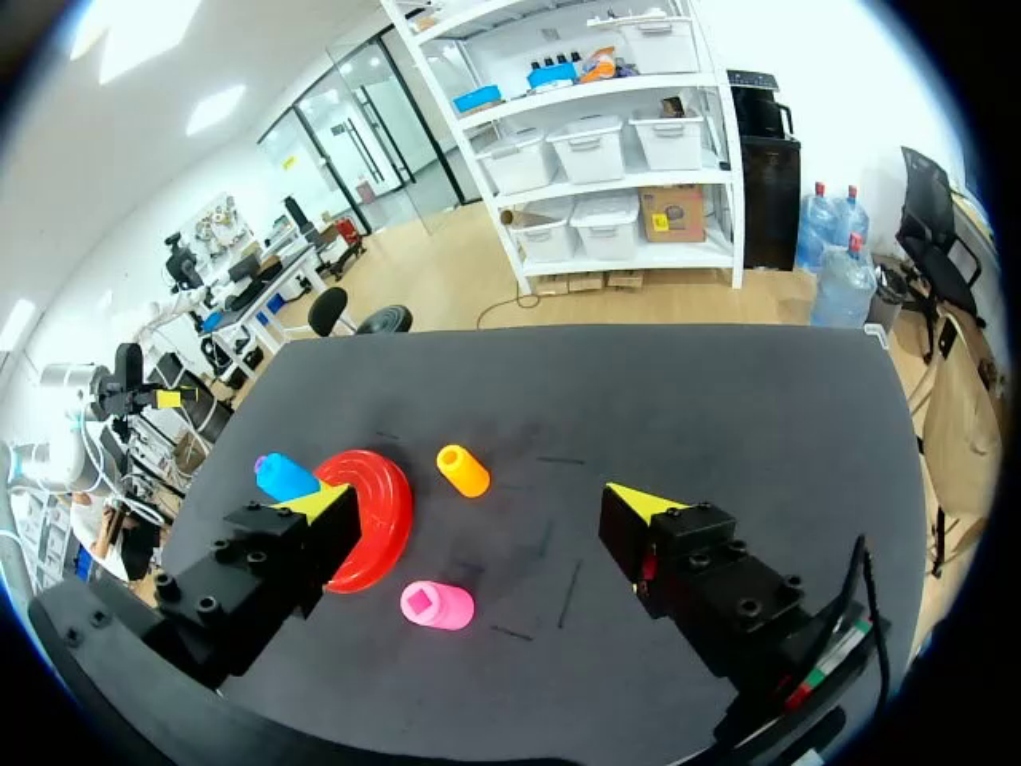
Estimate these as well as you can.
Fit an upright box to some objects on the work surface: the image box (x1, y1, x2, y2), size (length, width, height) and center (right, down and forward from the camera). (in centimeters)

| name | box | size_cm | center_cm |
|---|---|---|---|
| pink plastic cylinder | [400, 581, 474, 630] | [3.7, 3.3, 5.6] | [-4.9, 17.4, 21.7] |
| yellow plastic cylinder | [437, 444, 490, 498] | [3.0, 2.6, 5.5] | [-3.8, 8.1, 29.5] |

